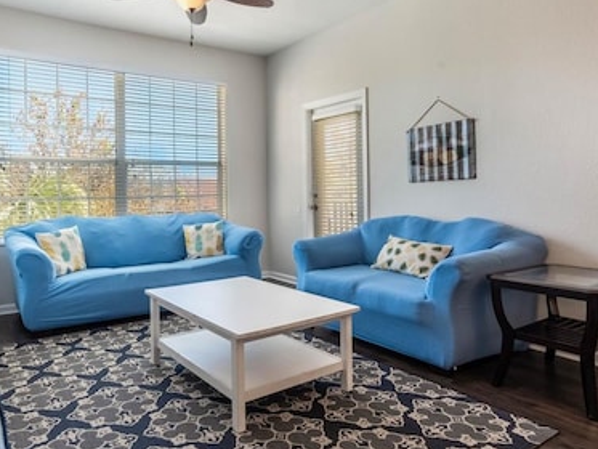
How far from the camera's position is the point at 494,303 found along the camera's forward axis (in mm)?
2724

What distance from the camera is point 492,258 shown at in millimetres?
2846

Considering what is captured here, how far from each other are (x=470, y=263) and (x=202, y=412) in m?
1.66

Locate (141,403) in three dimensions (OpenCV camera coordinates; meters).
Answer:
(-0.81, 0.91, 2.47)

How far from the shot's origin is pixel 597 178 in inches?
115

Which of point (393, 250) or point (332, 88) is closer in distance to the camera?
point (393, 250)

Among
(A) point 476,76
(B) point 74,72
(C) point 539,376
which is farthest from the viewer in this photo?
(B) point 74,72

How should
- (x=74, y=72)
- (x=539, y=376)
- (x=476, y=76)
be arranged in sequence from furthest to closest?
(x=74, y=72) > (x=476, y=76) > (x=539, y=376)

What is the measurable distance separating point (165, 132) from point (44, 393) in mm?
3244

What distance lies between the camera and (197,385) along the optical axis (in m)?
2.68

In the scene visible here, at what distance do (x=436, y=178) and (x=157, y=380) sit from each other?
2580 mm

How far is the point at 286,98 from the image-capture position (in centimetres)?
551

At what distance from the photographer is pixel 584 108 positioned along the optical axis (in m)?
2.95

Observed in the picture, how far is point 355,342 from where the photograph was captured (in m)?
3.46

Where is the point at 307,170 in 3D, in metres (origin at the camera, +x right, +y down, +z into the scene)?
(0.09, -0.62, 5.26)

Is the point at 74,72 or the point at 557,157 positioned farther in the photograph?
the point at 74,72

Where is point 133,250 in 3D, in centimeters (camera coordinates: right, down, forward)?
(-159, 24, 450)

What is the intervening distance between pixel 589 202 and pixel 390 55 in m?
2.12

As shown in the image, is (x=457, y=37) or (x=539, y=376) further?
(x=457, y=37)

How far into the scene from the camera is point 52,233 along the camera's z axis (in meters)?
4.02

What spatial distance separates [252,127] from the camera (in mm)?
5774

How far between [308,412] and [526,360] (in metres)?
1.60

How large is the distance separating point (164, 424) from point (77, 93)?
141 inches
